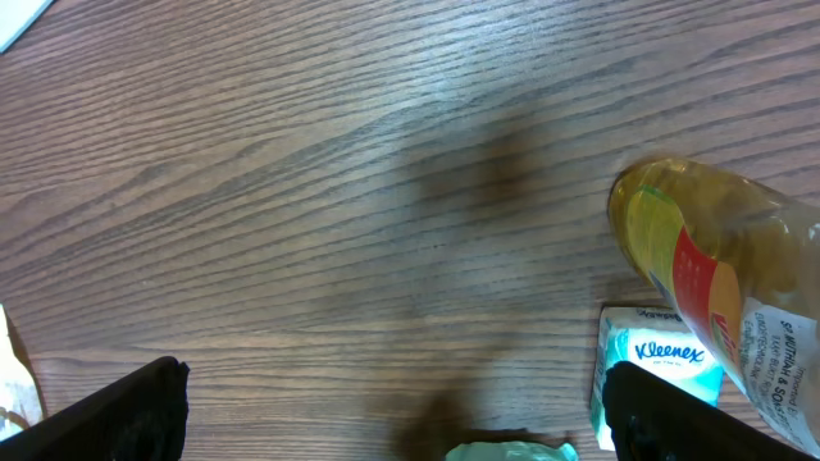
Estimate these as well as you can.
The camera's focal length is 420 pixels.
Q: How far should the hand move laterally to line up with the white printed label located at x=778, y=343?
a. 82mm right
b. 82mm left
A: a. 82mm right
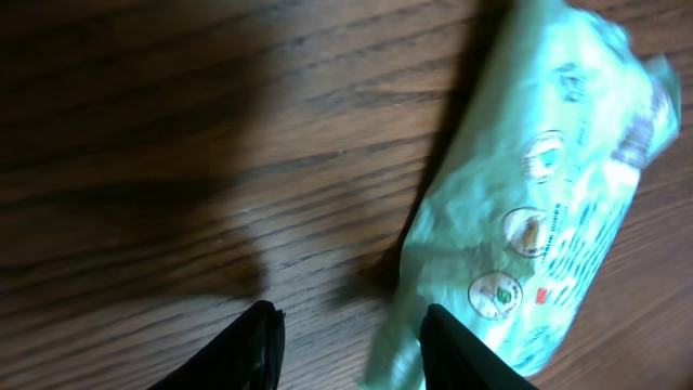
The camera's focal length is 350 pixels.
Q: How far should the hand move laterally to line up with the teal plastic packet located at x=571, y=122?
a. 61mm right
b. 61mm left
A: a. 61mm right
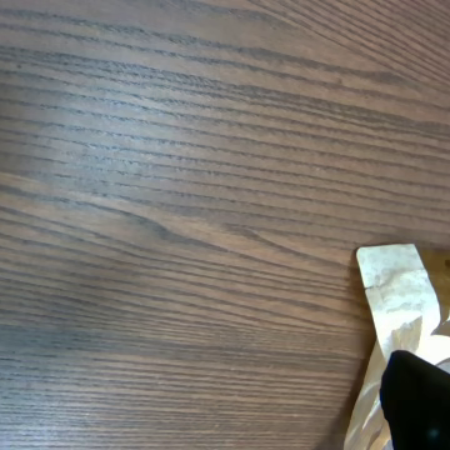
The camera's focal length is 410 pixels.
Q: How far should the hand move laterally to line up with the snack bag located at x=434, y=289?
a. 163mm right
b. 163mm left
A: a. 163mm right
